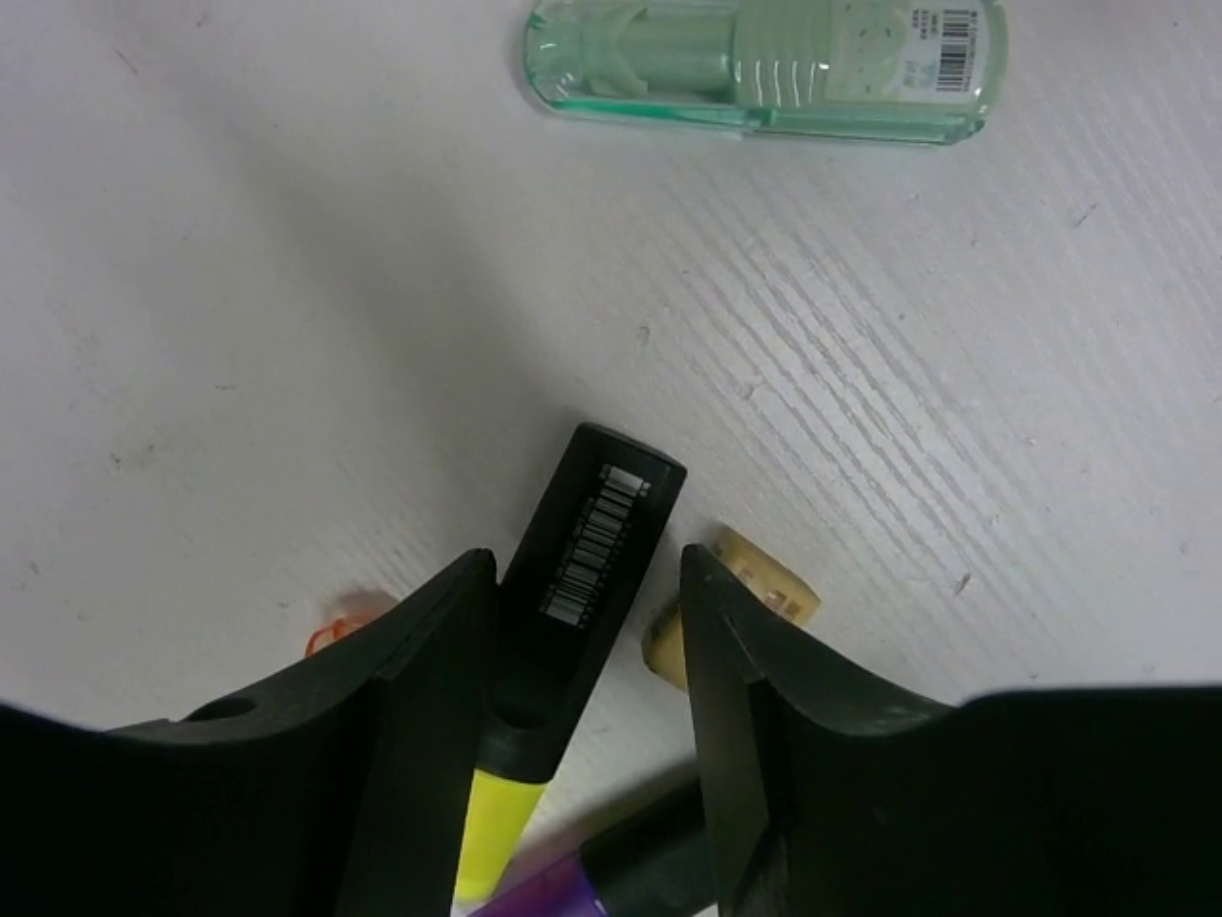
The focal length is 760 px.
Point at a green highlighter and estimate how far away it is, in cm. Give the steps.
Pixel: (821, 67)
Edge pixels: (527, 71), (1003, 71)
Size in pixels = 1003 - 527 = 476 px
Real size ≈ 8.3 cm
Distance from the camera = focal length · real size / size in pixels = 760 · 8.3 / 476 = 13.3 cm
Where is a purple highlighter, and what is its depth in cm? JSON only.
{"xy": [646, 868], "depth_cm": 16.0}
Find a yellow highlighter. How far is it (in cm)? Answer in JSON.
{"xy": [575, 574], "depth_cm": 14.4}
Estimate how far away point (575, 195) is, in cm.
14.4
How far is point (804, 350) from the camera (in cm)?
15.2
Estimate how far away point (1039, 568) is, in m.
0.166
